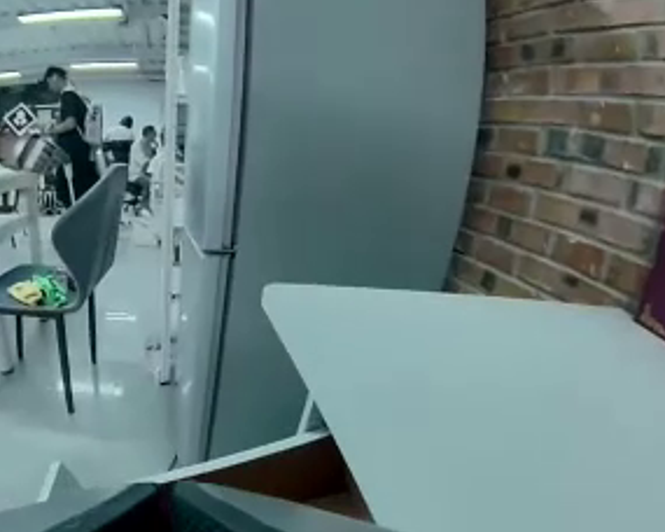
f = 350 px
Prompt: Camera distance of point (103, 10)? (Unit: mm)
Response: About 2998 millimetres.

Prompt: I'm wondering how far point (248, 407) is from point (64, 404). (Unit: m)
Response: I'd say 0.754 metres.

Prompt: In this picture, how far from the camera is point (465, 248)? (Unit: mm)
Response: I'd say 902 millimetres.

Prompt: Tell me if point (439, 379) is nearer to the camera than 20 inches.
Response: yes

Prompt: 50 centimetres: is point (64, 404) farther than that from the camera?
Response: yes

